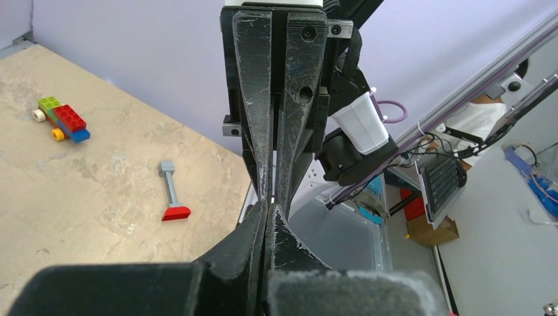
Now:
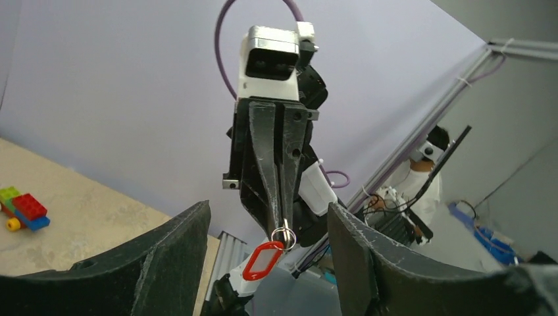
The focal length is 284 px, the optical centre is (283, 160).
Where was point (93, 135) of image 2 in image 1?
[126, 46]
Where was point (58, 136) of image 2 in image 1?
[92, 45]
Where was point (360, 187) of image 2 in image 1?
[415, 124]
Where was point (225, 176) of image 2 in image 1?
moved
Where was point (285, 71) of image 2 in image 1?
moved
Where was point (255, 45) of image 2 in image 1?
moved
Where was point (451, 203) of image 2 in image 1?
[508, 146]
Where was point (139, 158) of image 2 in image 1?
[174, 73]
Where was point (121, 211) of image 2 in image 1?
[158, 129]
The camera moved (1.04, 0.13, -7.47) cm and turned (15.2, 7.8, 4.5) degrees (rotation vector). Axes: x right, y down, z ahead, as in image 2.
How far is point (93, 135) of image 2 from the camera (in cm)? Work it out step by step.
In image 1: (126, 46)
Lens distortion: small
Without the rotation = (126, 46) rotated by (-15.2, -7.8, -4.5) degrees = (78, 135)
Shift in x = 78 - 93 = -15 px
Pixels from centre = 78 - 283 = -205 px
Depth = (focal length · move right - pixels from centre · move ahead) / shift = (284 · 1.04 - (-205) · (-7.47)) / (-15) = (295.36 - 1531.35) / (-15) = -1235.99 / (-15) = 82.4 cm
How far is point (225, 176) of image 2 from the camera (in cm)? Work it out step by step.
In image 1: it moved, so can't triangulate
Depth ≈ 29.0 cm
